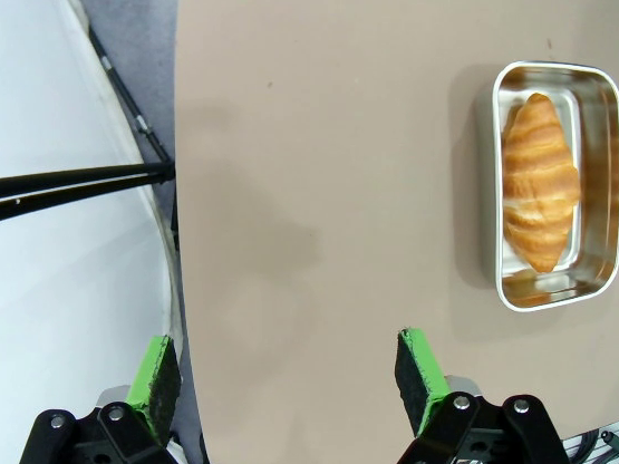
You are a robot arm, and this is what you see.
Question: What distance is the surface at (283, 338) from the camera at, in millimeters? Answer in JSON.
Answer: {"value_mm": 334}

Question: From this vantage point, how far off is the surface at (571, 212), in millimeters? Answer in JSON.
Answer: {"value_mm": 274}

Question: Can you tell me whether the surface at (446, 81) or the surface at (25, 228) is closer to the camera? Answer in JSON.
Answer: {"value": "surface at (446, 81)"}

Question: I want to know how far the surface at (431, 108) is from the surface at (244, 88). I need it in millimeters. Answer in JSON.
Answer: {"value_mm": 146}

